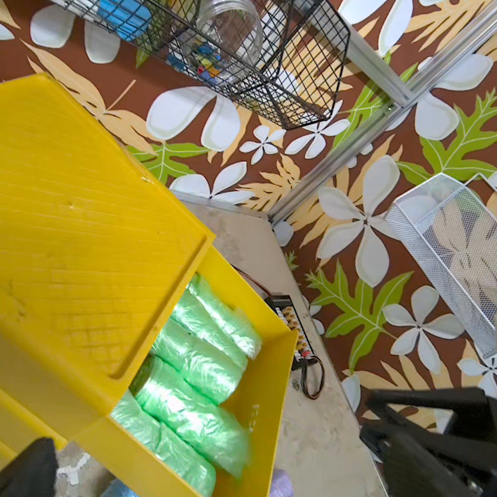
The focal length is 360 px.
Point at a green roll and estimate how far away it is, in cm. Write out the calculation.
Pixel: (210, 372)
Edges: (184, 378), (209, 344)
Size in pixels = √((209 - 184)² + (378 - 344)²) = 42 px
True size ≈ 3.4 cm
Distance = focal length · true size / size in pixels = 360 · 3.4 / 42 = 29.1 cm
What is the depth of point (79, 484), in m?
0.37
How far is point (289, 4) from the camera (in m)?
0.48
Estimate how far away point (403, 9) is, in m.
0.58
